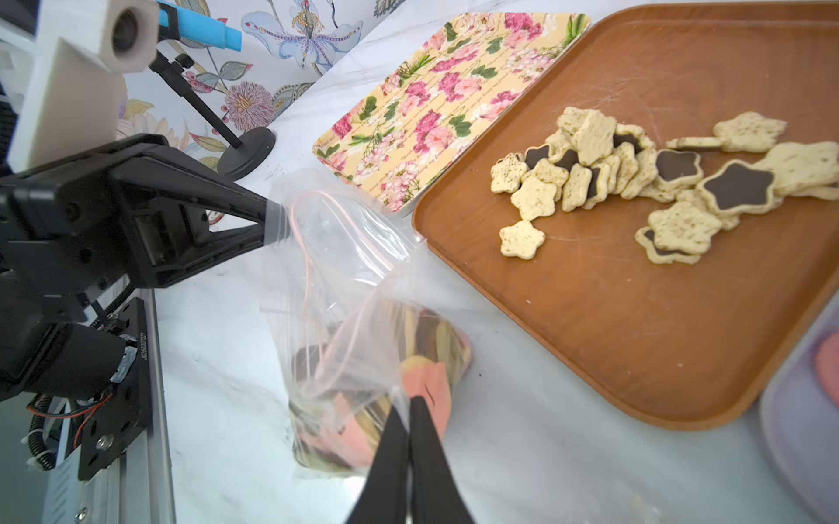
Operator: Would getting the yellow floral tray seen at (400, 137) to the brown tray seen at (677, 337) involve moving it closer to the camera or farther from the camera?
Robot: closer
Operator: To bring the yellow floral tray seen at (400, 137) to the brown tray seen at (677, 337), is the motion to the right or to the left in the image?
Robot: right
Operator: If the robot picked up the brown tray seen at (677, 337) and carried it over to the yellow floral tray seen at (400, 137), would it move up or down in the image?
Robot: up
